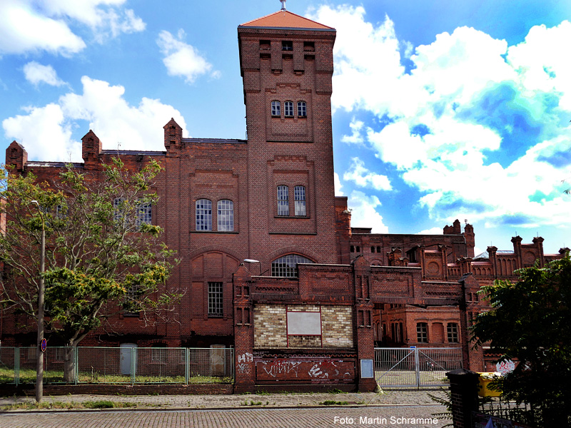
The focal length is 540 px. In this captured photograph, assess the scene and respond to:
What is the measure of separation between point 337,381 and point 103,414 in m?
10.1

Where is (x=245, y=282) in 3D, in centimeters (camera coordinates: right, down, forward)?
(-174, 303, 2375)

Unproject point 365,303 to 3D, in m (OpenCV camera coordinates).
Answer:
(3.64, 4.10, 24.72)

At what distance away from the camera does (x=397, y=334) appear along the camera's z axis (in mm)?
43594

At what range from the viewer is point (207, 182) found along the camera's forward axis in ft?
107

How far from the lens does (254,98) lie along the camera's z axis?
3375 cm

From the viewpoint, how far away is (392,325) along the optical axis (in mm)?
45188

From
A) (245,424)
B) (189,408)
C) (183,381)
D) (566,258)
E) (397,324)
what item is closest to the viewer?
(566,258)

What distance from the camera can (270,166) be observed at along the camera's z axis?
109 ft

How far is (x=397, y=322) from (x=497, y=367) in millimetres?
17369

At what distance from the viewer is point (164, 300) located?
26.7 meters

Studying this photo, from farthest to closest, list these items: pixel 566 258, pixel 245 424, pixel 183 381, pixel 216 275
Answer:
pixel 216 275
pixel 183 381
pixel 245 424
pixel 566 258

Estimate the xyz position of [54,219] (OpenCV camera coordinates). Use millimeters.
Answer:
(-10245, 238, 23953)

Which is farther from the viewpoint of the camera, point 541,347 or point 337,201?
point 337,201

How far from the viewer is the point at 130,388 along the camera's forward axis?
2214 cm

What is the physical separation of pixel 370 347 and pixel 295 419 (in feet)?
26.8

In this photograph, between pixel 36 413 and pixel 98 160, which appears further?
pixel 98 160

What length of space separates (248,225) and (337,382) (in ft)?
38.7

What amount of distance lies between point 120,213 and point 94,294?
7965 mm

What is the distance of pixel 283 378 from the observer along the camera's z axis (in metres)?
23.2

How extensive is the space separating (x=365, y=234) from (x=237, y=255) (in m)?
23.5

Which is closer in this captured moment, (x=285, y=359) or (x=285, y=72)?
(x=285, y=359)

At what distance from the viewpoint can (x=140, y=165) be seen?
32344 millimetres
